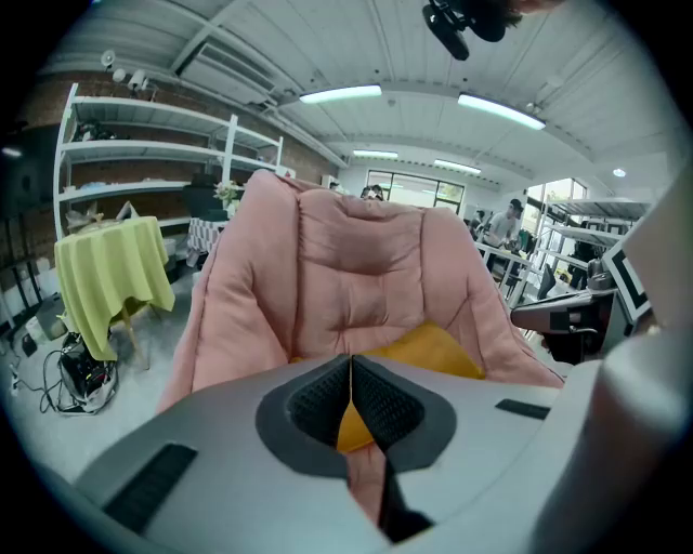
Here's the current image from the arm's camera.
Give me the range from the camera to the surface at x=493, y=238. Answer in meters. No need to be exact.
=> 2.16 meters
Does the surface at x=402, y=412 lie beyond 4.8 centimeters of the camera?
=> yes
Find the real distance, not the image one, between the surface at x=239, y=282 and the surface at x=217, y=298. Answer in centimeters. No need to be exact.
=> 4 centimeters
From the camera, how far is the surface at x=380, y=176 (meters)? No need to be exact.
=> 4.84 meters
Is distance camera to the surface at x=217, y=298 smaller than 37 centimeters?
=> yes
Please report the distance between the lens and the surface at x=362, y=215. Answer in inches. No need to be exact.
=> 16 inches
